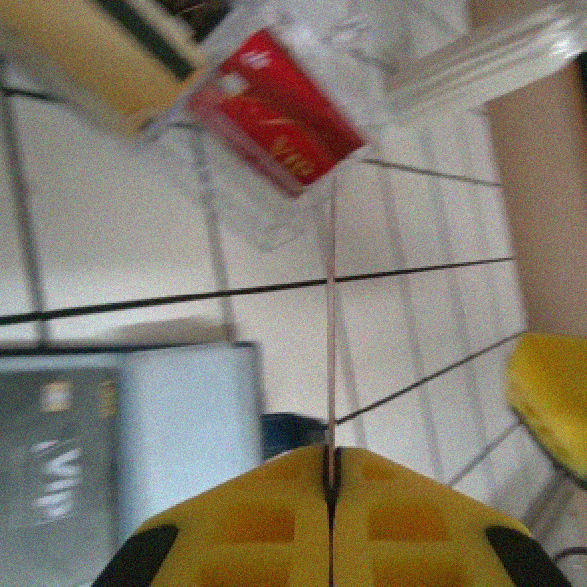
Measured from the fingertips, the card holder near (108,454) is 5.9 in away.
